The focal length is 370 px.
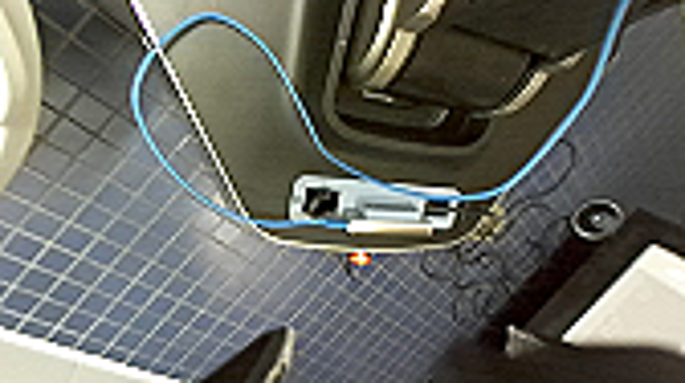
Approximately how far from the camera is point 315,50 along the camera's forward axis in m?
0.339

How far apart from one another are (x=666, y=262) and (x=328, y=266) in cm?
86.1

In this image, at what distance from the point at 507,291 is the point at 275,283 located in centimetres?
79.2

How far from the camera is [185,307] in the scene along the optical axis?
2.552 ft

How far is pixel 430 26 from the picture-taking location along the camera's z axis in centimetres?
27.6

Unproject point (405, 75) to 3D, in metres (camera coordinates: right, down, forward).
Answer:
(0.058, -0.106, 0.306)

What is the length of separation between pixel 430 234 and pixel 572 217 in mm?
943

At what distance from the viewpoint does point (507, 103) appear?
0.359 m

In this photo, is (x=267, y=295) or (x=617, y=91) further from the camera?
(x=617, y=91)

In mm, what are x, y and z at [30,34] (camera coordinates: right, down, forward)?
(-179, -97, 211)

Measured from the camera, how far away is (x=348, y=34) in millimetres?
324

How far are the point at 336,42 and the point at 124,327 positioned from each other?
0.729 m

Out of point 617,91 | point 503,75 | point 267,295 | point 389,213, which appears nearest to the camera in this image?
point 503,75

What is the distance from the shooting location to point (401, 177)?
1.404 feet

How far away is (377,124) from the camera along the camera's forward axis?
421mm

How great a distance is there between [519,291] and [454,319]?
263mm

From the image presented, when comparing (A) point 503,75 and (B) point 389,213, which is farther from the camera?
(B) point 389,213

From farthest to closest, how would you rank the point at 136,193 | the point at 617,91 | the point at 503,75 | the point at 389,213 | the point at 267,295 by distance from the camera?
the point at 617,91
the point at 267,295
the point at 136,193
the point at 389,213
the point at 503,75

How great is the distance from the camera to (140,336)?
0.767m

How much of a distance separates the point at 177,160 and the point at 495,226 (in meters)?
0.842

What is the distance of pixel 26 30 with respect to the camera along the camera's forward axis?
0.668ft

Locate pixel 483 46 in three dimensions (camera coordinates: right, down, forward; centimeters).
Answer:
(12.3, -13.0, 30.5)
